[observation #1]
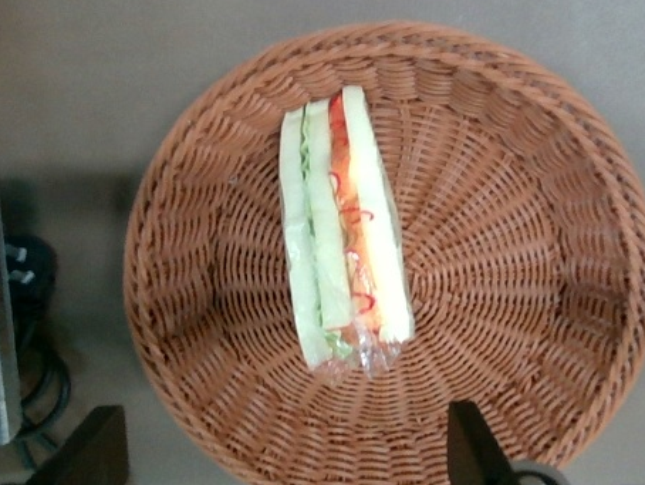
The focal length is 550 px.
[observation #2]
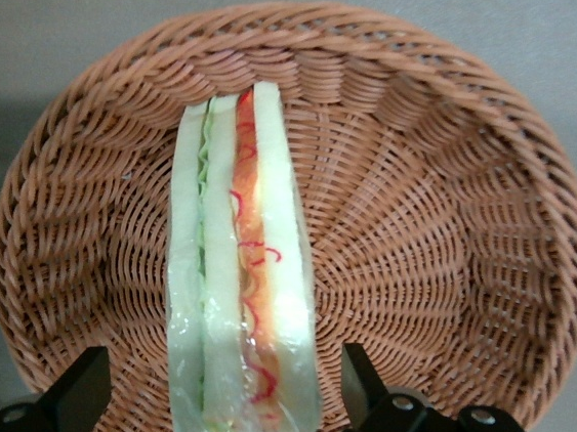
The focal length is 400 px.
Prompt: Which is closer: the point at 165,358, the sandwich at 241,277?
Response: sandwich at 241,277

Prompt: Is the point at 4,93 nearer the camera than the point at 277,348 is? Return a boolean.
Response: False

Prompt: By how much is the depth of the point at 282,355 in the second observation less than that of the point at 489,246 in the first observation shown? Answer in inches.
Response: 7.7

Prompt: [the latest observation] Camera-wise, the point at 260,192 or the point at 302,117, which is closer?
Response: point at 260,192

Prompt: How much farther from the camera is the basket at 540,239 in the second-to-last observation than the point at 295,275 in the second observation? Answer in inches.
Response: 7.1

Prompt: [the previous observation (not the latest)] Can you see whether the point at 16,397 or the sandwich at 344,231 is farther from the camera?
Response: point at 16,397

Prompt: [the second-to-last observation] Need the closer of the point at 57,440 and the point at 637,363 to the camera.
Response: point at 637,363

